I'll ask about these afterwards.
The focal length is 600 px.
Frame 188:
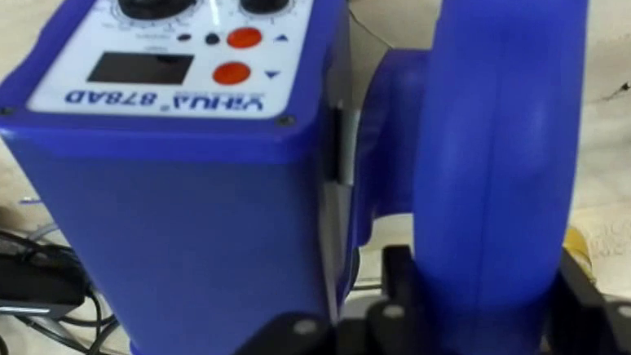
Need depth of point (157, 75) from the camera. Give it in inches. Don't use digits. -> Eight inches.
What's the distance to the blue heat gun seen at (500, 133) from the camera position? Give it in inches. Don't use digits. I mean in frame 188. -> Five inches.
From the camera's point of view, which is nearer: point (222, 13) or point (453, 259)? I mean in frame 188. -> Point (453, 259).
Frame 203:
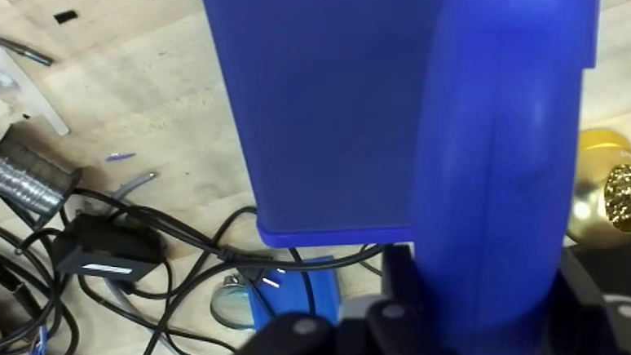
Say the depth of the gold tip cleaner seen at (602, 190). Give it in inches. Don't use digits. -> Fifteen inches.
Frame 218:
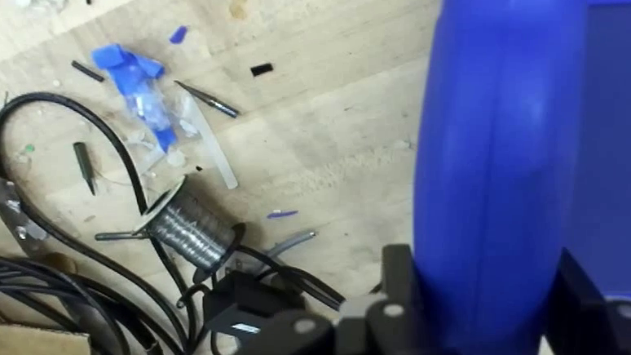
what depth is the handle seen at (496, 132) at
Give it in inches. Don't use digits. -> Five inches.
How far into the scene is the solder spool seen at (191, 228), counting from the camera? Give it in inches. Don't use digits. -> Sixteen inches.
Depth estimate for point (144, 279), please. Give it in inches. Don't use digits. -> Twenty inches.
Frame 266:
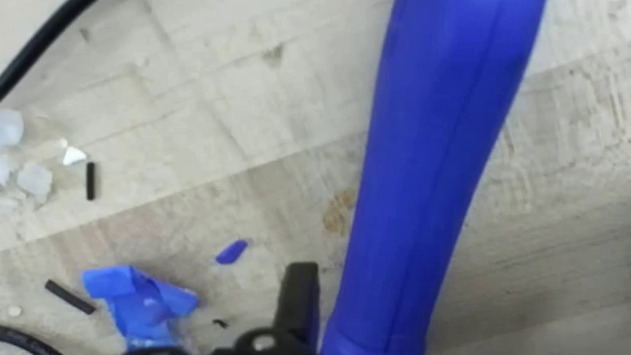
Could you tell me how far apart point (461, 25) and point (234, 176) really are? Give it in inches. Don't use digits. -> Four inches.
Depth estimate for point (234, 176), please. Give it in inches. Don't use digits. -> Nine inches.
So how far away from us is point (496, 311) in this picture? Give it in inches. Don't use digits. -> Nine inches.
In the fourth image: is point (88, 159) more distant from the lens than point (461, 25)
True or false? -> True.
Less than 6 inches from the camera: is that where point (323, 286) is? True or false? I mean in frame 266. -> False.
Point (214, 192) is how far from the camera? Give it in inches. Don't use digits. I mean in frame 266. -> Nine inches.
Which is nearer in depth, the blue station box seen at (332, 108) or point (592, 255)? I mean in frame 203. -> The blue station box seen at (332, 108).
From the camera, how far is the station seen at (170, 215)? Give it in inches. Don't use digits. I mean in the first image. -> Eight inches.
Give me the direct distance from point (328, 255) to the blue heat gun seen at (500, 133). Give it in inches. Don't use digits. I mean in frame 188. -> Five inches.
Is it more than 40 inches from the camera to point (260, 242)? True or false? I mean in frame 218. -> False.
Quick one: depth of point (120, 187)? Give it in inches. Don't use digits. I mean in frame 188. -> Eight inches.
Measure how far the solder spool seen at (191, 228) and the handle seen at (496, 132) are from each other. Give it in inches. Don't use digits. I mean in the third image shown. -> Twelve inches.
